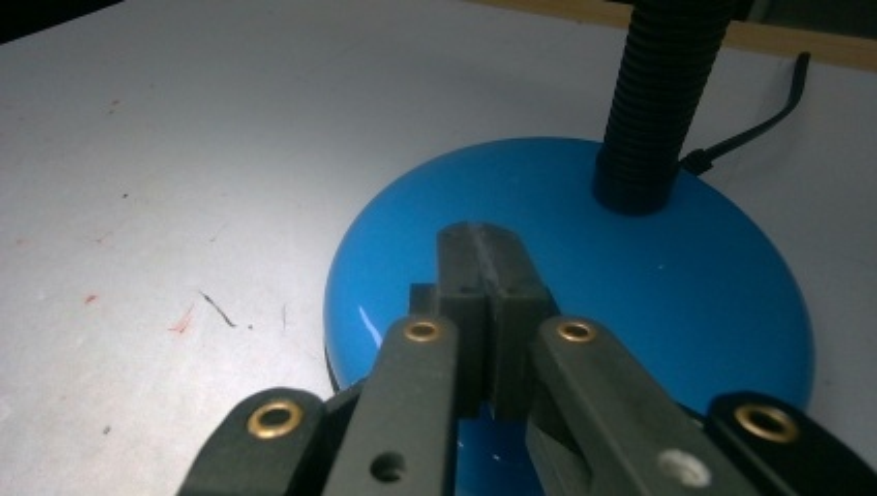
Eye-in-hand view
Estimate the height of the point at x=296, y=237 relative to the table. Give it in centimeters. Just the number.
0.0
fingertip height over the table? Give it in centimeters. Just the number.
4.0
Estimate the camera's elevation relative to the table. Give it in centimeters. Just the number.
12.7
